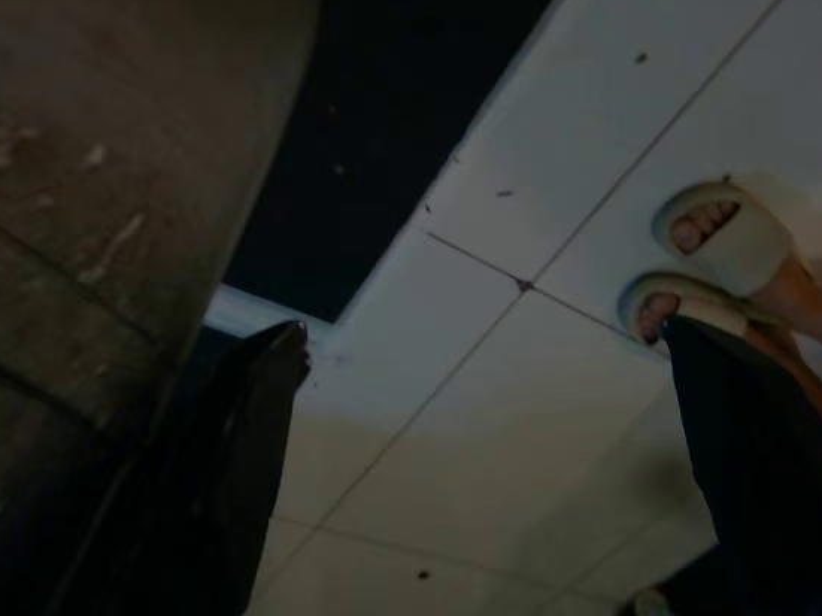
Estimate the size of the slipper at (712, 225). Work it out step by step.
True size ≈ 13.8 cm
Opposite edges: (678, 196), (772, 276)
Size in pixels = sqrt((772 - 678)^2 + (276 - 196)^2) = 123 px
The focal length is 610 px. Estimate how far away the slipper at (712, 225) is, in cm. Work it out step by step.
Distance from the camera = focal length * true size / size in pixels = 610 * 13.8 / 123 = 68.4 cm
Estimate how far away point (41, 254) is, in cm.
7.6
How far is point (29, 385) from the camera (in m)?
0.072
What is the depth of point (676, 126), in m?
0.660
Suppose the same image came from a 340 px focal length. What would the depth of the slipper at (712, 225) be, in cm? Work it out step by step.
Distance from the camera = focal length * true size / size in pixels = 340 * 13.8 / 123 = 38.1 cm
